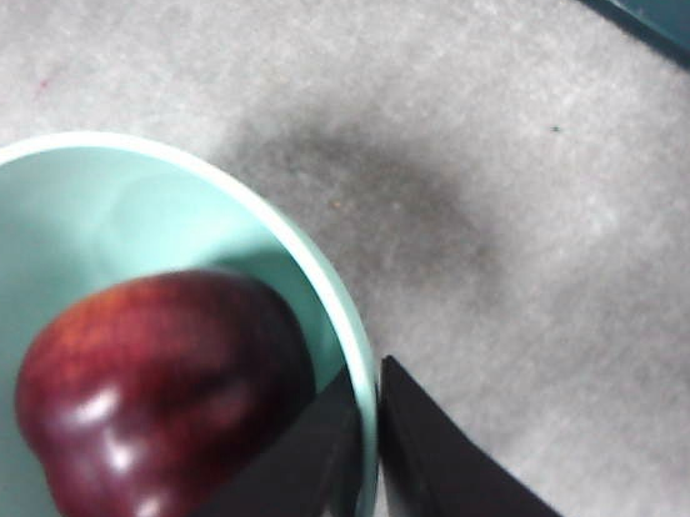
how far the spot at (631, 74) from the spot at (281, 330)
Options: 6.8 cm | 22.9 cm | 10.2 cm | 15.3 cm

10.2 cm

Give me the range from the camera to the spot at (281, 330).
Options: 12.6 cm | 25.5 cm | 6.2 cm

12.6 cm

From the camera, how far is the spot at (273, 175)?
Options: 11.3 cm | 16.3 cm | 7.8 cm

16.3 cm

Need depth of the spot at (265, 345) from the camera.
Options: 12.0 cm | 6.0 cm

12.0 cm

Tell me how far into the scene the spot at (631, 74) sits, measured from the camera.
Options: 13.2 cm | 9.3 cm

13.2 cm

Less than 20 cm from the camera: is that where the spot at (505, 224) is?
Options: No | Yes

Yes

